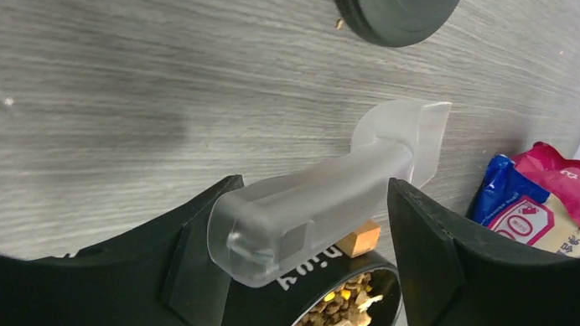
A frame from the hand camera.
Are my finger tips less than 2.8 cm off from the translucent white scoop? Reply YES or NO. NO
